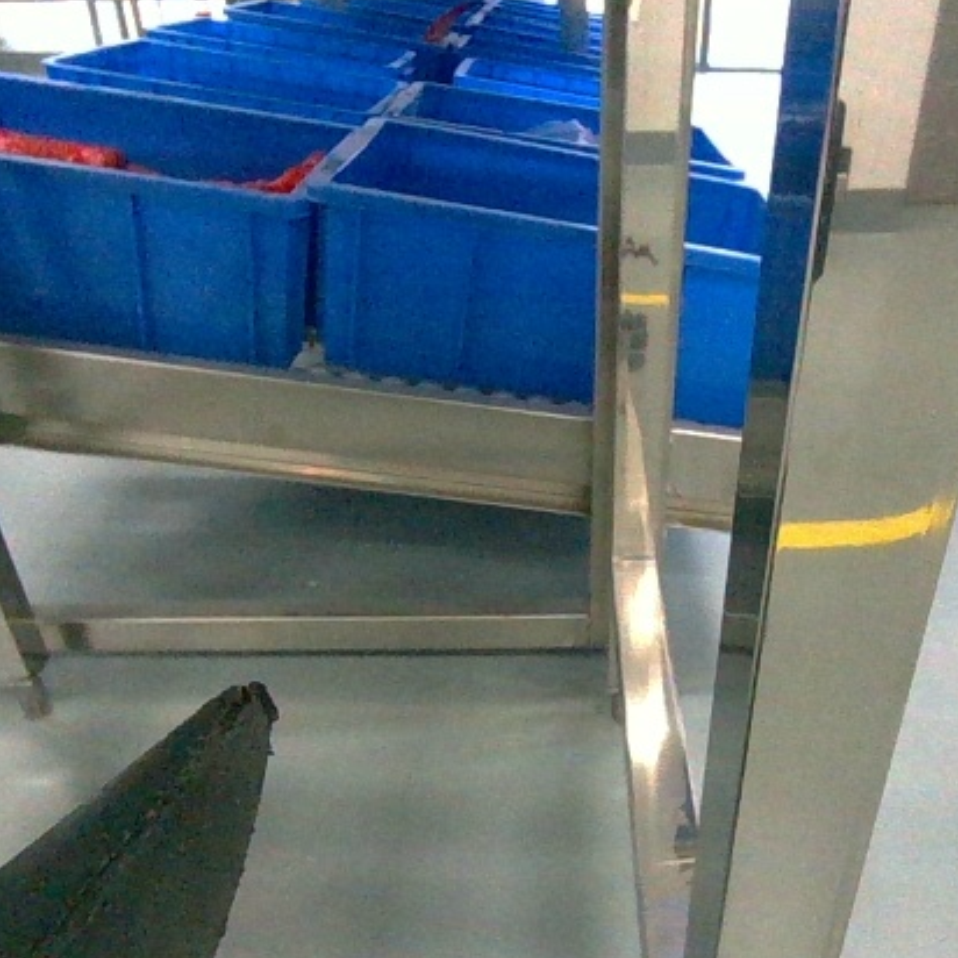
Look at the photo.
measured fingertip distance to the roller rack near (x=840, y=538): 4.3 inches.
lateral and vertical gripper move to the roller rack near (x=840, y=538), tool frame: 2.0 inches to the right / 1.4 inches down.
